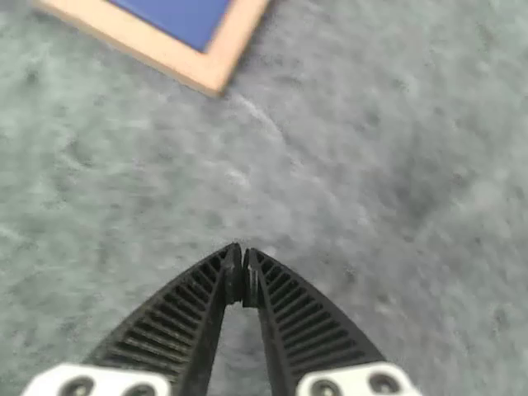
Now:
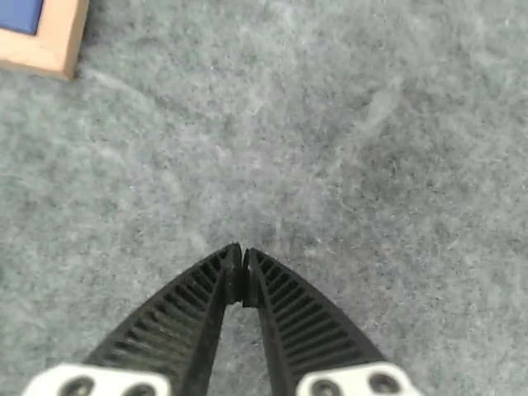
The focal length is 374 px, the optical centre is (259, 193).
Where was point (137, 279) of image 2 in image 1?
hidden
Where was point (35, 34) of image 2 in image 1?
[202, 52]
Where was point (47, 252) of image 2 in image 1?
[151, 248]
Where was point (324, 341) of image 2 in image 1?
on the gripper
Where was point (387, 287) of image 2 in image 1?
[442, 364]
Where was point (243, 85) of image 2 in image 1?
[361, 141]
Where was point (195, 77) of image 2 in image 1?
[321, 123]
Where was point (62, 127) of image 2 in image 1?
[195, 138]
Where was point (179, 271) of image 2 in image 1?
hidden
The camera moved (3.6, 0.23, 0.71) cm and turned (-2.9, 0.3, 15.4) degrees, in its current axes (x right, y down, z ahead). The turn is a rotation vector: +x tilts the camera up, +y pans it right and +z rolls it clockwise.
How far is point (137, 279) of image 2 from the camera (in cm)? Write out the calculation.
Match in image 1: hidden, so can't triangulate
Depth by eye: about 12.4 cm
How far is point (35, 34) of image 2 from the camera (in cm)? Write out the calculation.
Match in image 1: (202, 52)
Lens distortion: small
With the camera's turn undone = (202, 52) rotated by (2.9, -0.3, -15.4) degrees = (160, 51)
Shift in x = 160 - 35 = 125 px
Pixels from centre = 160 - 259 = -99 px
Depth = (focal length * move right - pixels from centre * move ahead) / shift = (374 * 3.6 - (-99) * 0.71) / 125 = (1346.4 - (-70.29)) / 125 = 1416.69 / 125 = 11.3 cm
